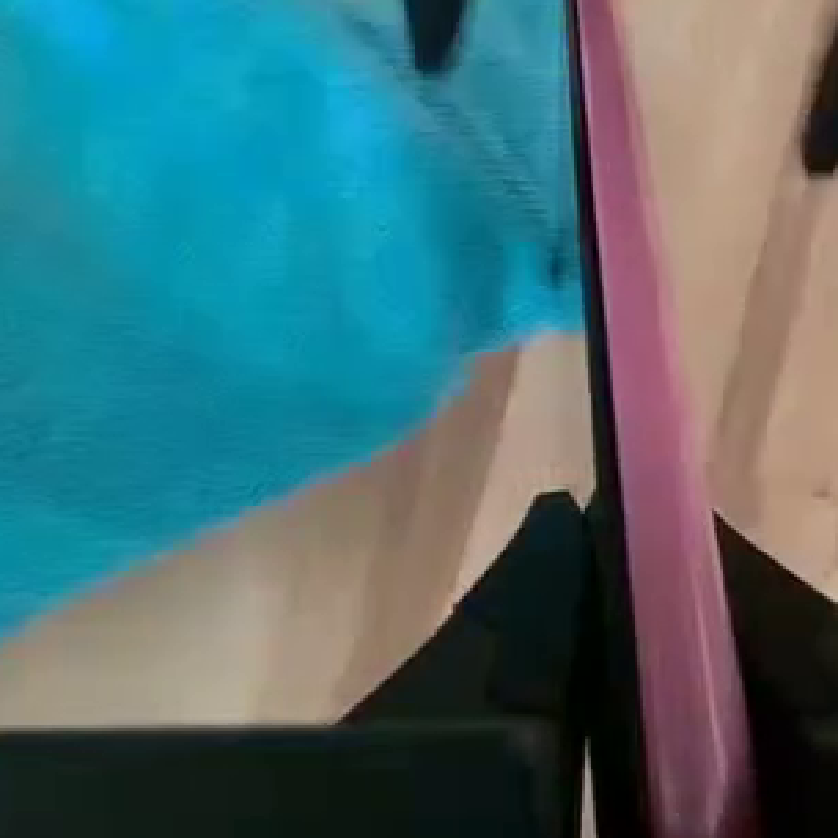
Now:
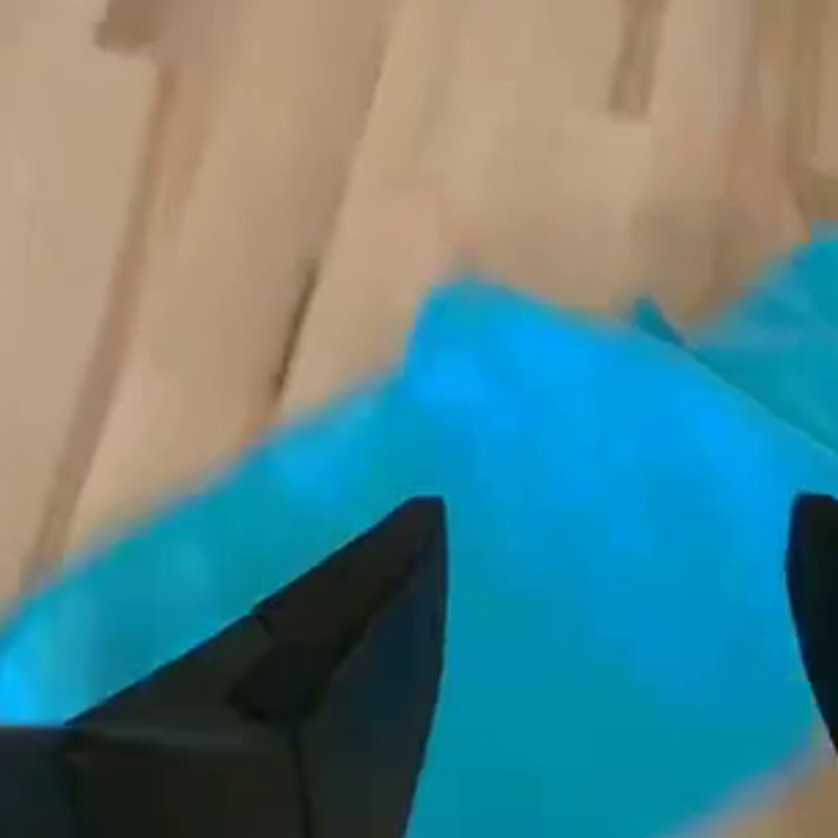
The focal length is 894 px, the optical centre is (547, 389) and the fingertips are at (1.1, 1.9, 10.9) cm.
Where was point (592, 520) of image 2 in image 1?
[204, 181]
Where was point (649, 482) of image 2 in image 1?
[273, 149]
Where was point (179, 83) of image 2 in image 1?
out of view
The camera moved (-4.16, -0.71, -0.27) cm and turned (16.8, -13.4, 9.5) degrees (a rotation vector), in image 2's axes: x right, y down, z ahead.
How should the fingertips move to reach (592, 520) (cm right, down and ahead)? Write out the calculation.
Same point in image 1: (204, 181)
Lens distortion: small
With the camera's turn undone = (204, 181) rotated by (-16.8, 13.4, -9.5) degrees = (426, 489)
Disparity in x = 426 - 592 = -166 px
Pixels from centre = 426 - 547 = -121 px
Depth = (focal length * move right - pixels from centre * move ahead) / disparity = (894 * (-4.16) - (-121) * (-0.27)) / (-166) = (-3719.04 - 32.67) / (-166) = -3751.71 / (-166) = 22.6 cm
Right of the camera = (x - centre x) * depth / focal length = (592 - 547) * 22.6 / 894 = 1.1 cm
Down from the camera = (y - centre y) * depth / focal length = (520 - 389) * 22.6 / 894 = 3.3 cm
Offset = (right, down, depth) - fingertips = (1.1, 3.3, 22.6) - (1.1, 1.9, 10.9) = (0.0, 1.4, 11.7) cm
If I closed now, would that point be between the fingertips? no
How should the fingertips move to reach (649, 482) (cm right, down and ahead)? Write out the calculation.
Same point in image 1: (273, 149)
Lens distortion: small
With the camera's turn undone = (273, 149) rotated by (-16.8, 13.4, -9.5) degrees = (483, 449)
Disparity in x = 483 - 649 = -166 px
Pixels from centre = 483 - 547 = -64 px
Depth = (focal length * move right - pixels from centre * move ahead) / disparity = (894 * (-4.16) - (-64) * (-0.27)) / (-166) = (-3719.04 - 17.28) / (-166) = -3736.32 / (-166) = 22.5 cm
Right of the camera = (x - centre x) * depth / focal length = (649 - 547) * 22.5 / 894 = 2.6 cm
Down from the camera = (y - centre y) * depth / focal length = (482 - 389) * 22.5 / 894 = 2.3 cm
Offset = (right, down, depth) - fingertips = (2.6, 2.3, 22.5) - (1.1, 1.9, 10.9) = (1.5, 0.4, 11.6) cm
If I closed now, would that point be between the fingertips? no
